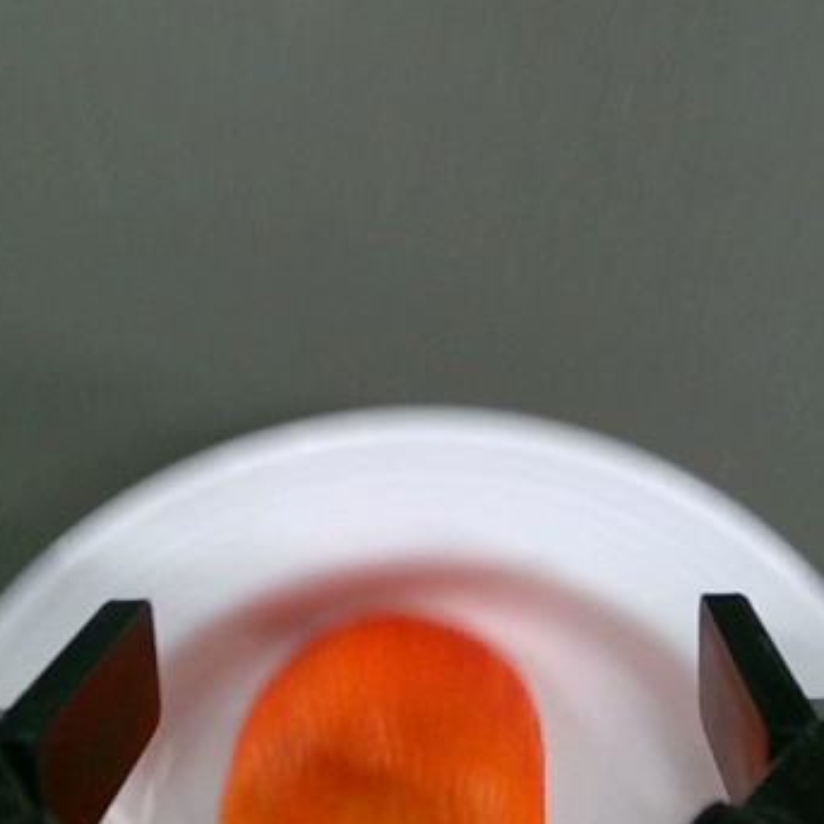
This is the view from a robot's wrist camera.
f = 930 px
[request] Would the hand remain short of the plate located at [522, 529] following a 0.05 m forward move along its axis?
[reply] no
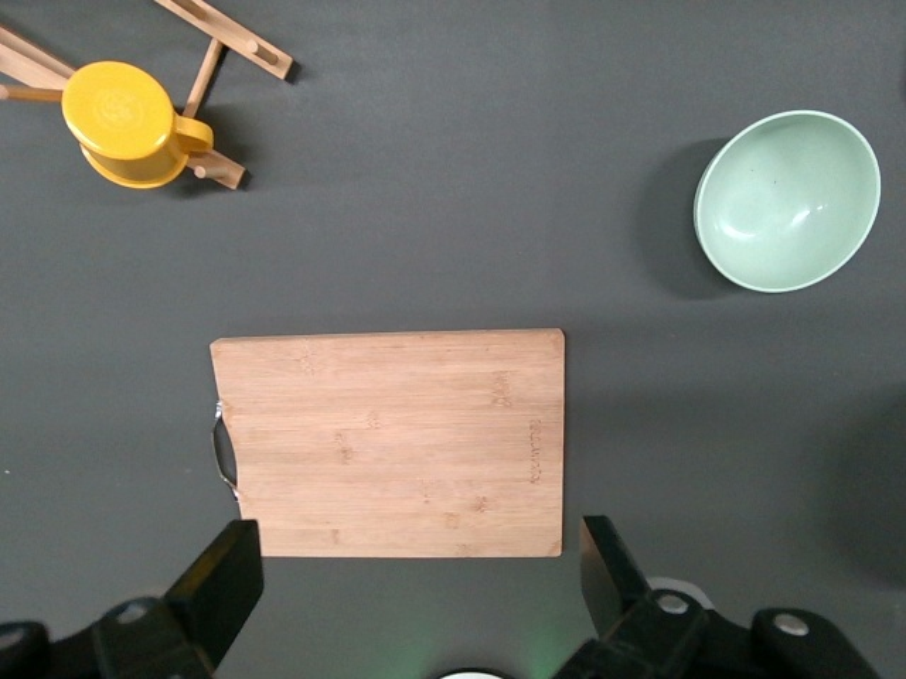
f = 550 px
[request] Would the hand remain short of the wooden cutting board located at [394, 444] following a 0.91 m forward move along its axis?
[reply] no
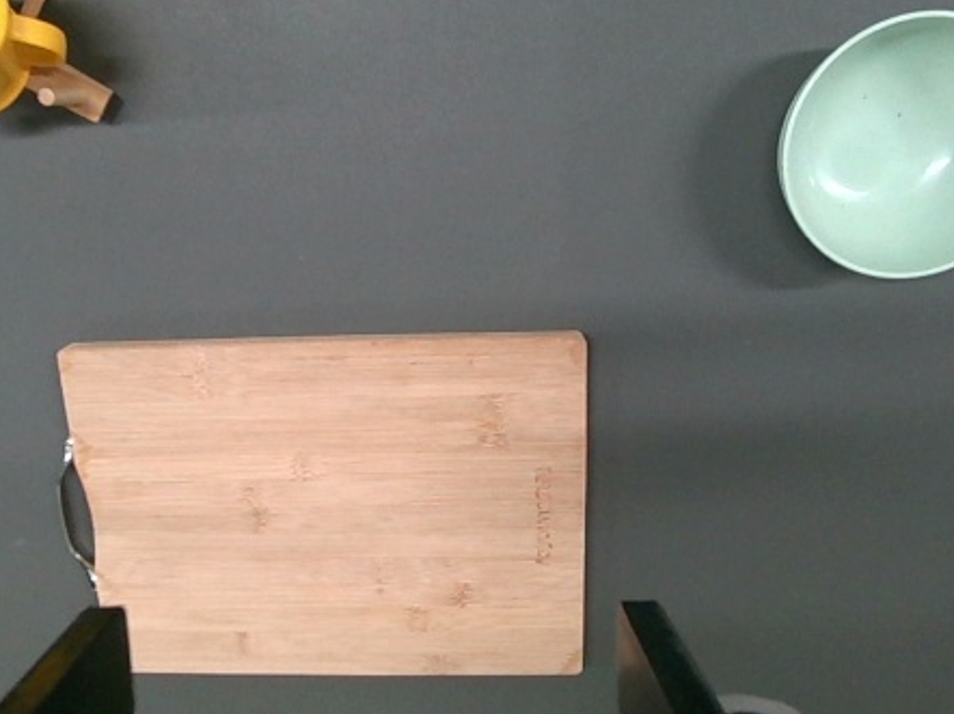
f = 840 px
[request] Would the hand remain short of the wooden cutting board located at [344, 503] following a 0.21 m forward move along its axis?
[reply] yes
